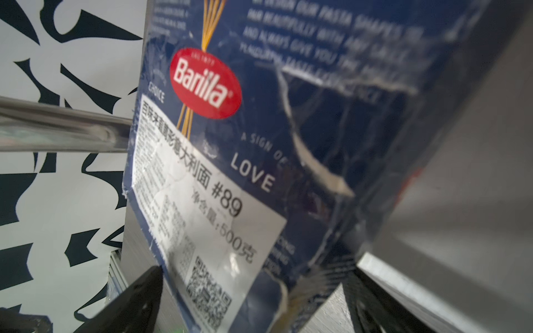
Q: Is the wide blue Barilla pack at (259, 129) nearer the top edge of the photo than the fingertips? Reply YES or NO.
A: YES.
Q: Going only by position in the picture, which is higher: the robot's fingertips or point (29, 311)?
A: The robot's fingertips.
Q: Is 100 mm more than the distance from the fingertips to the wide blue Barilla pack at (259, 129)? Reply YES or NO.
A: YES.
